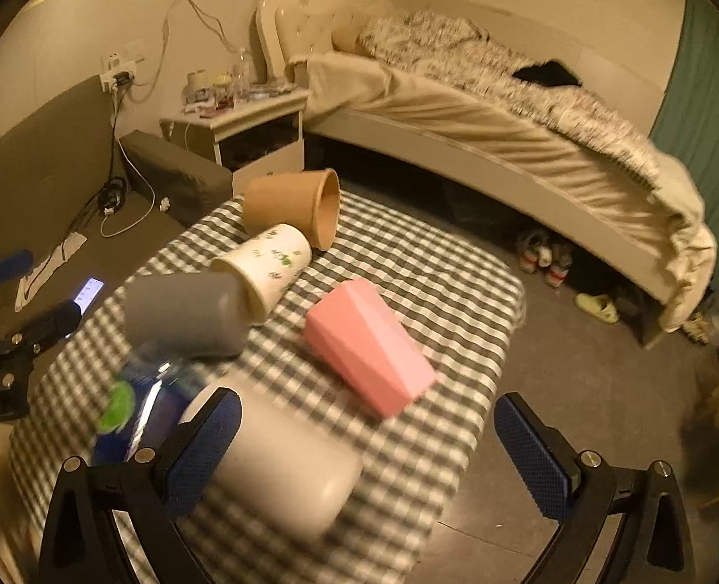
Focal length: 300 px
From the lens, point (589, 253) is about 1.095 m away.
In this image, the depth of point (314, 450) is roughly 0.148 m.
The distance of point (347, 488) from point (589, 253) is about 1.453 m.
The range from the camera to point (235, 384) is 0.172 m.
